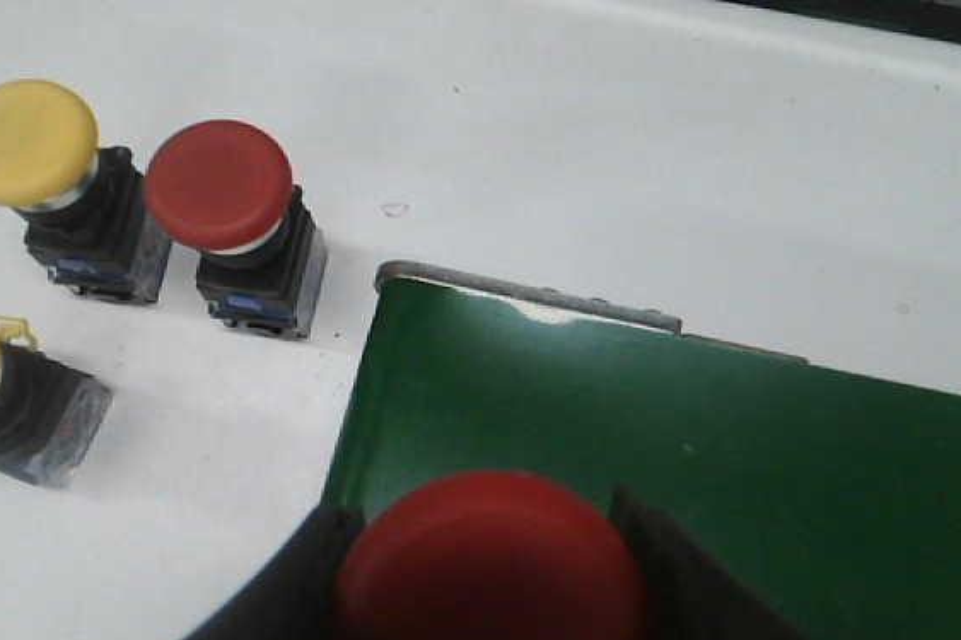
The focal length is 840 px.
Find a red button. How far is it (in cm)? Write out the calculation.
Position in the image: (219, 180)
Edge pixels: (169, 234), (268, 135)
Size in pixels = √((268 - 169)² + (234 - 135)²) = 140 px
Actual size ≈ 3.8 cm
Depth = focal length × actual size / size in pixels = 840 × 3.8 / 140 = 22.8 cm
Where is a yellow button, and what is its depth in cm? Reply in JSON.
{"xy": [23, 145], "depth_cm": 22.5}
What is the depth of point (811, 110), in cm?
31.9
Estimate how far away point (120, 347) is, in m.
0.287
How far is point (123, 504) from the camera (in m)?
0.270
